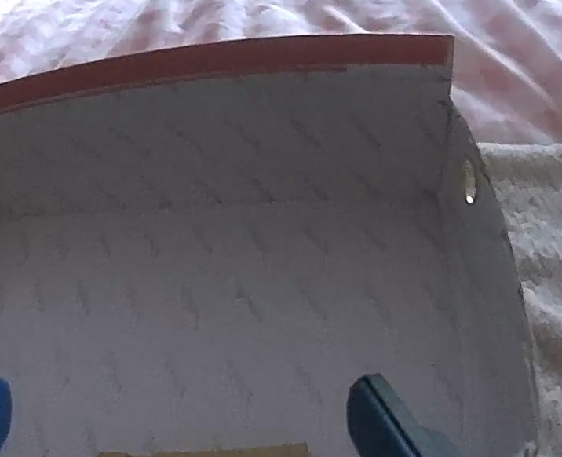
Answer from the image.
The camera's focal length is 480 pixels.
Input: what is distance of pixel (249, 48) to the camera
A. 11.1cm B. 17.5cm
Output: B. 17.5cm
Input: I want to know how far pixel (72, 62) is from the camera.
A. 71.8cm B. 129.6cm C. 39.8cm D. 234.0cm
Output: C. 39.8cm
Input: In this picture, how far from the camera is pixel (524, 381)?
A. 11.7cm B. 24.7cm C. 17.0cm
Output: A. 11.7cm
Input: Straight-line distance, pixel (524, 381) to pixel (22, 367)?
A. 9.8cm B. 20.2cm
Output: B. 20.2cm
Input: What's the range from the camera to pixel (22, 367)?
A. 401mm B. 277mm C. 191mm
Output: C. 191mm
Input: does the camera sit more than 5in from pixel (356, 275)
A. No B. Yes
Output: B. Yes
